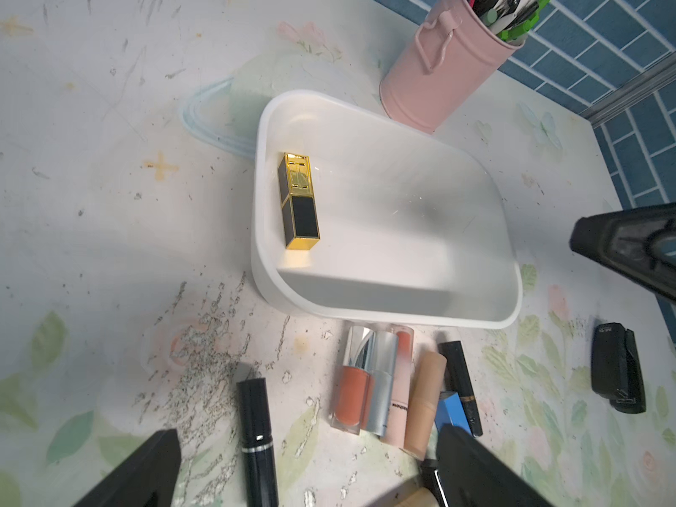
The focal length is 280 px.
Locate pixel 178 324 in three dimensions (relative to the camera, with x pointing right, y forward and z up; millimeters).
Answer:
(-111, 183, -46)

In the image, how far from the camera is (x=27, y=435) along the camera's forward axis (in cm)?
13.0

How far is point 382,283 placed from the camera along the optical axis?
0.916 ft

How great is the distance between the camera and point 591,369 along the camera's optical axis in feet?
1.34

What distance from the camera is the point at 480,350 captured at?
0.32m

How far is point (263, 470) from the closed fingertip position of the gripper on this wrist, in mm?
109

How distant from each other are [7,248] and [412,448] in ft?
1.00

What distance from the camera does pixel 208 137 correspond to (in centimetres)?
23.9

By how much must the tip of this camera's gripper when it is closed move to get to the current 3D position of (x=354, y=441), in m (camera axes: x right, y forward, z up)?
(0.023, 0.127, -0.083)

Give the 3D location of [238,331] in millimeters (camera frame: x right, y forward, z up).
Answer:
(-74, 202, -54)

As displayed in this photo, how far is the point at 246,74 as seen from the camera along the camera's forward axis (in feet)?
0.93

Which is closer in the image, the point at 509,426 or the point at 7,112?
the point at 7,112

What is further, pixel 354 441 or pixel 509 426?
pixel 509 426

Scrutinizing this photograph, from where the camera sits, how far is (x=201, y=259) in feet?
0.67

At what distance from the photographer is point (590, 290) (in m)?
0.48

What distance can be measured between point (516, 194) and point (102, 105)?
1.693 ft

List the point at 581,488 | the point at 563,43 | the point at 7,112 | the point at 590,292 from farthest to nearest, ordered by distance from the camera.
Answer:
1. the point at 563,43
2. the point at 590,292
3. the point at 581,488
4. the point at 7,112

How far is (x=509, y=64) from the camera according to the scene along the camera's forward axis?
60.4 cm

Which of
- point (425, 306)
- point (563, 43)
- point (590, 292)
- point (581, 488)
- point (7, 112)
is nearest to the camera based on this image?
point (7, 112)

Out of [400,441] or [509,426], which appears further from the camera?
[509,426]

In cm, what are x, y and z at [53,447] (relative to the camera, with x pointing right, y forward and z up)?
(-15.7, 13.3, -10.0)

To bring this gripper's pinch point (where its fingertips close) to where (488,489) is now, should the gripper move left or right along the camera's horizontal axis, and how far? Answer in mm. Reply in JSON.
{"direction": "right", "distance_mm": 46}

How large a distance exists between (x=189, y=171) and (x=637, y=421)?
63.6 cm

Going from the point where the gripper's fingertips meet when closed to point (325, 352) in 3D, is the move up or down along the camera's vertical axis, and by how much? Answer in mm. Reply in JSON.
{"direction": "down", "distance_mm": 21}

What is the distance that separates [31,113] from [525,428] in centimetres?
50.7

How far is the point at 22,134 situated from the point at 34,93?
33mm

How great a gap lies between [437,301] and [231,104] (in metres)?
0.27
